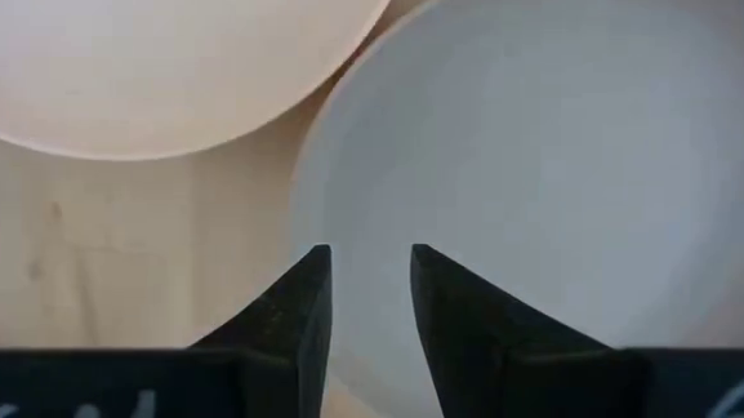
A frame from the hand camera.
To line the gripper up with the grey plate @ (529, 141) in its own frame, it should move 5.6 cm right and 2.1 cm up.
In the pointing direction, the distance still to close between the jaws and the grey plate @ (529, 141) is 4.4 cm.
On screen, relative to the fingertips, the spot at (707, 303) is lower.
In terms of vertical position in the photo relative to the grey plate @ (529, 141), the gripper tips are further down.
